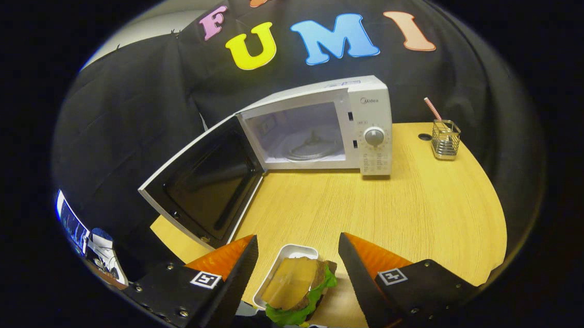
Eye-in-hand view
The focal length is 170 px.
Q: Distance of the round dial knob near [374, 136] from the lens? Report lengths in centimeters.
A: 30.6 centimeters, roughly.
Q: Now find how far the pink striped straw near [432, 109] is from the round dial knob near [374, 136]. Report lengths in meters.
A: I'd say 0.286 meters.
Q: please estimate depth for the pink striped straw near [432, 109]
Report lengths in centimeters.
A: Its depth is about 34.7 centimeters.
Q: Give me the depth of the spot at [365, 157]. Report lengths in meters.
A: About 0.359 meters.
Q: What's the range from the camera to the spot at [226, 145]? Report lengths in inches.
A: Somewhere near 15.6 inches.
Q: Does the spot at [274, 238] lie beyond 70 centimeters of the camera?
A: no
